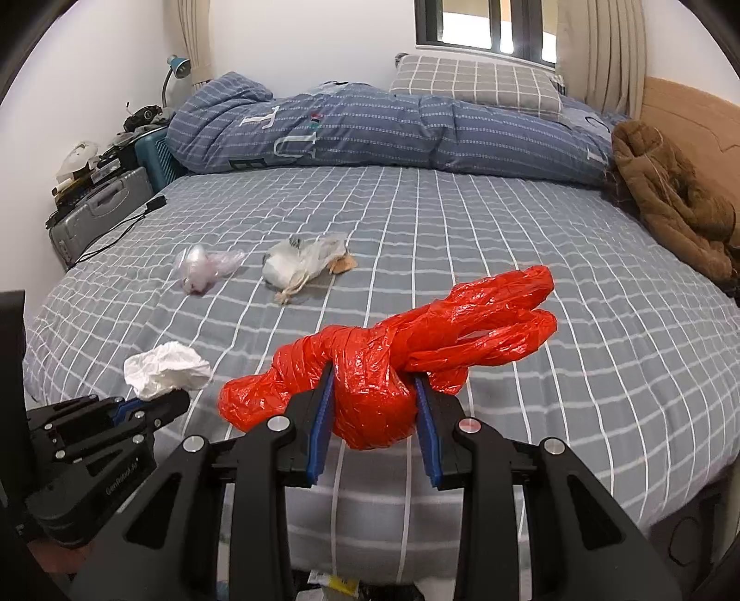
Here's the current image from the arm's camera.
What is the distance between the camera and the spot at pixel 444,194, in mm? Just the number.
606
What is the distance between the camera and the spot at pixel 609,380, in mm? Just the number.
220
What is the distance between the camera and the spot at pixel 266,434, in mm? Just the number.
68
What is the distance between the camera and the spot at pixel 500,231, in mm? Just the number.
454
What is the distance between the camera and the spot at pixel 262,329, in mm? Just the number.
294
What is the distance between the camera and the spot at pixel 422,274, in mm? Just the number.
355
